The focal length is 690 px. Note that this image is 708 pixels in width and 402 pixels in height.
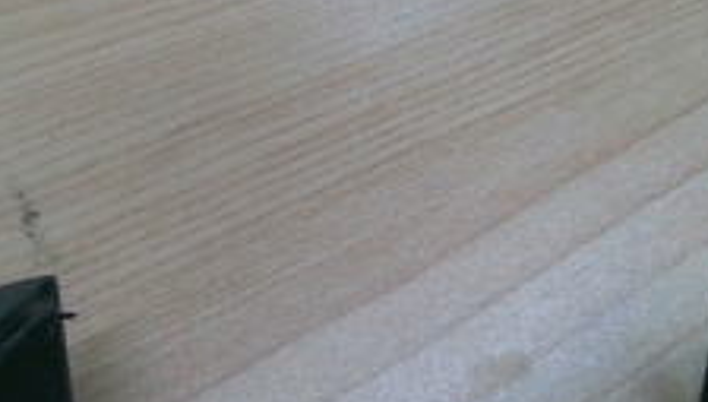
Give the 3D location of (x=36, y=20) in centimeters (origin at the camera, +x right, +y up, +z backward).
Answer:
(-6.4, 3.6, -13.7)

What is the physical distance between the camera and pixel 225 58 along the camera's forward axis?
0.435ft

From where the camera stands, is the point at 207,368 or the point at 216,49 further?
the point at 216,49

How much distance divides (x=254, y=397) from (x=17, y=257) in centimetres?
4.6

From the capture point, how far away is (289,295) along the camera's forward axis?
4.21 inches

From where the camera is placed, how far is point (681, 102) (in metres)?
0.130

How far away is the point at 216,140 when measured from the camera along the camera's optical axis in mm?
122

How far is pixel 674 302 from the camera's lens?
109 mm

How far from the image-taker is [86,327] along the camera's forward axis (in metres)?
0.103

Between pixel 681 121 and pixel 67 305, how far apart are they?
11.0cm

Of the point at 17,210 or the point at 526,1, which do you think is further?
the point at 526,1

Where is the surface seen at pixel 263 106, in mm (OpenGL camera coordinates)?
(-17, 17, -127)

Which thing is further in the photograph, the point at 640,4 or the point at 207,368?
the point at 640,4

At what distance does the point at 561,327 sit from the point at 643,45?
0.205 feet

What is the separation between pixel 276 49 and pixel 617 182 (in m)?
0.067

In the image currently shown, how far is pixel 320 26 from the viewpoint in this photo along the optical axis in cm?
13.8

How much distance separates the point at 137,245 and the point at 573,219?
7.2cm

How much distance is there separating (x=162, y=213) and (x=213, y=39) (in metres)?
0.040

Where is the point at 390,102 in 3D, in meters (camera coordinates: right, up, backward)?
(0.006, 0.018, -0.128)

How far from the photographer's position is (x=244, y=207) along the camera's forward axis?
0.115m

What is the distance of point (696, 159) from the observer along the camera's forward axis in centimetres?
12.3
